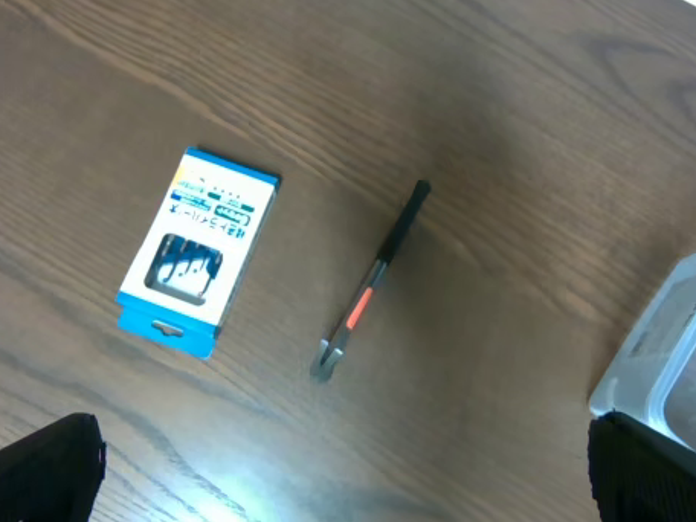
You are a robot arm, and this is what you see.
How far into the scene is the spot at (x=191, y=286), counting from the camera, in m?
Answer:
0.373 m
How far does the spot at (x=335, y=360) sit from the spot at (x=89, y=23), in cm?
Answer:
36.8 cm
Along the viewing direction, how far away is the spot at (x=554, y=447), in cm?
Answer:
38.3 cm
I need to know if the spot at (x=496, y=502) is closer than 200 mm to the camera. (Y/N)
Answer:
N
